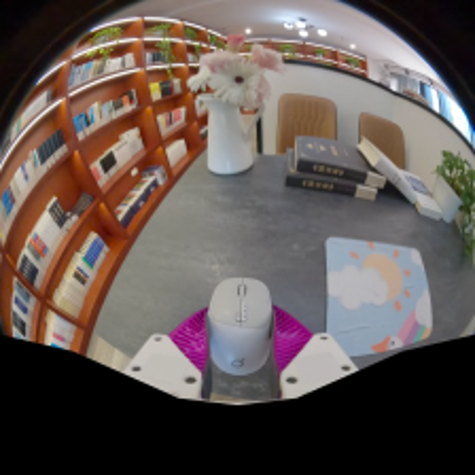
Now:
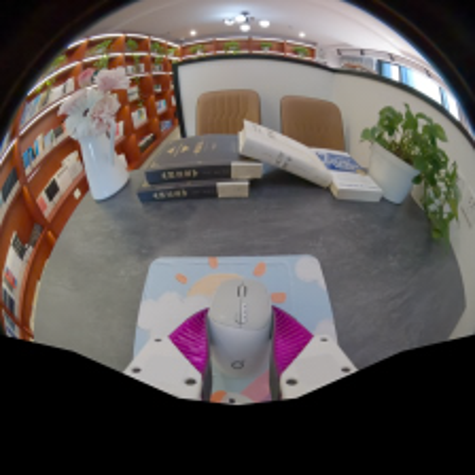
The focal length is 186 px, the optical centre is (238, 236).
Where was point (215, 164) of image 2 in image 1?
[357, 169]
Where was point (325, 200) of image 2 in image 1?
[413, 213]
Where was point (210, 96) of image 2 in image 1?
[293, 98]
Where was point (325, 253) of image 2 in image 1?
[421, 249]
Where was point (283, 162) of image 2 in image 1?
[396, 180]
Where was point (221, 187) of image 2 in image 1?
[359, 189]
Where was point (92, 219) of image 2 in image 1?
[222, 191]
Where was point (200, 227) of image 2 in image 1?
[352, 218]
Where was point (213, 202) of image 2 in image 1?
[352, 199]
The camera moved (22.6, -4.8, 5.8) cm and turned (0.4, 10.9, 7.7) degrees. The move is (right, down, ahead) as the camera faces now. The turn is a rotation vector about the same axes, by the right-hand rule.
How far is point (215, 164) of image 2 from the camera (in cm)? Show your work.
In image 1: (357, 169)
Lens distortion: too large to triangulate
Depth by eye ≈ 32.8 cm
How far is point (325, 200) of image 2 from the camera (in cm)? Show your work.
In image 1: (413, 213)
Lens distortion: too large to triangulate
Depth by eye ≈ 35.1 cm
